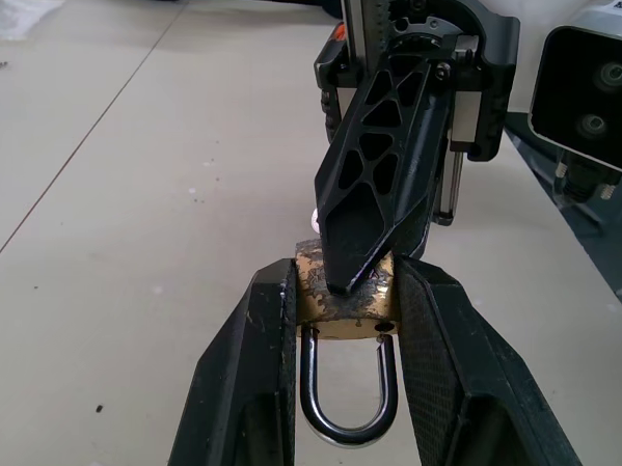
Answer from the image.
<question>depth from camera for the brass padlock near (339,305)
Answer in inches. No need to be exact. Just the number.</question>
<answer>3</answer>
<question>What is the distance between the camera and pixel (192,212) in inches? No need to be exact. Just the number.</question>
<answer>11</answer>
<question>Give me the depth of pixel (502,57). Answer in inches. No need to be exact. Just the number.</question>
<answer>5</answer>
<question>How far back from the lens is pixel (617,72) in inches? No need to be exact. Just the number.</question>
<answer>5</answer>
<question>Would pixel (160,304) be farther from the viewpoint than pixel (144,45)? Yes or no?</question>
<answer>No</answer>
